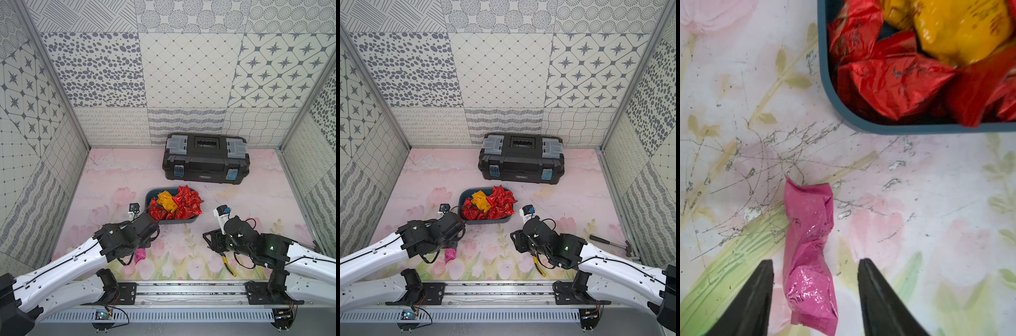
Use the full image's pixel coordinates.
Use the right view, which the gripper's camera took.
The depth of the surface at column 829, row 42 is 15.4 cm.
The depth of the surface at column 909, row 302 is 21.1 cm.
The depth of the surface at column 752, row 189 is 18.7 cm.
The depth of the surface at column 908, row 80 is 15.1 cm.
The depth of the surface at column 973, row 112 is 13.2 cm.
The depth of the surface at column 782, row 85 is 19.2 cm.
